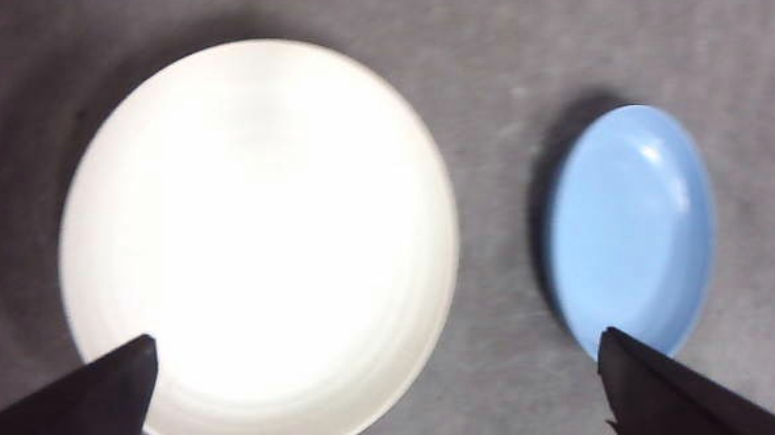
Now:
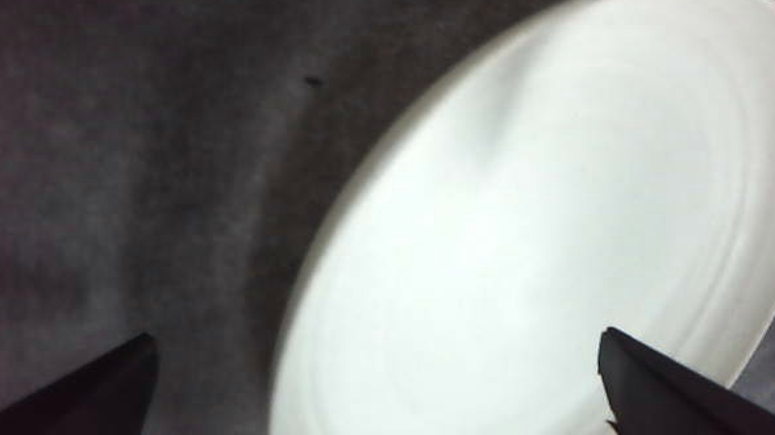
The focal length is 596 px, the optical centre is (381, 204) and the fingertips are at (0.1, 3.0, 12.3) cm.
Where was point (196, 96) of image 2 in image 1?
[13, 123]
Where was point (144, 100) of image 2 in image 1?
out of view
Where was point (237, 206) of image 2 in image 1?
[41, 182]
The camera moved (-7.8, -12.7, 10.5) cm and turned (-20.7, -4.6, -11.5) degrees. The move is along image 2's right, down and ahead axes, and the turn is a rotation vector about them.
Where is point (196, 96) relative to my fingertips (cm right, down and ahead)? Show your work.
In image 1: (13, 123)
Lens distortion: small
Corrected for the turn = (13, 123) rotated by (20.7, 4.6, 11.5) degrees = (76, -187)
Disparity in y = -187 - 96 = -283 px
Pixels from centre = -187 - 204 = -391 px
Depth = (focal length * move down - pixels from centre * move ahead) / disparity = (596 * (-12.7) - (-391) * 10.5) / (-283) = (-7569.2 - (-4105.5)) / (-283) = -3463.7 / (-283) = 12.2 cm
Right of the camera = (x - centre x) * depth / focal length = (196 - 381) * 12.2 / 596 = -3.8 cm
Down from the camera = (y - centre y) * depth / focal length = (96 - 204) * 12.2 / 596 = -2.2 cm
From the fingertips = (right, down, depth) - fingertips = (-3.8, -2.2, 12.2) - (0.1, 3.0, 12.3) = (-3.9, -5.2, -0.1) cm
Between the fingers? no
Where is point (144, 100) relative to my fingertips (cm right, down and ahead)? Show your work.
In image 1: out of view, so can't triangulate
Depth by eye ≈ 11.8 cm
Right of the camera = (x - centre x) * depth / focal length = (144 - 381) * 11.8 / 596 = -4.7 cm
Down from the camera = (y - centre y) * depth / focal length = (100 - 204) * 11.8 / 596 = -2.1 cm
From the fingertips = (right, down, depth) - fingertips = (-4.7, -2.1, 11.8) - (0.1, 3.0, 12.3) = (-4.8, -5.1, -0.5) cm
Between the fingers? no
